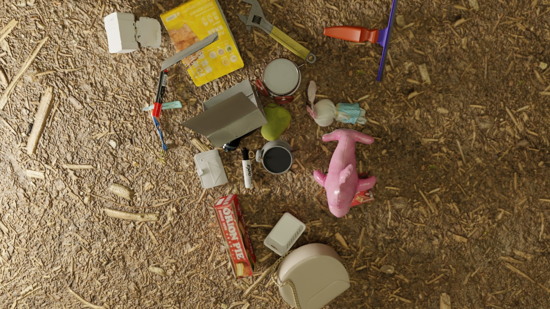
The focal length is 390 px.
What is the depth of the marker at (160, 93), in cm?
119.4
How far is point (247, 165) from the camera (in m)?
1.211
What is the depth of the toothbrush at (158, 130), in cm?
122.5
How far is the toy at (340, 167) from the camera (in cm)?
114.1
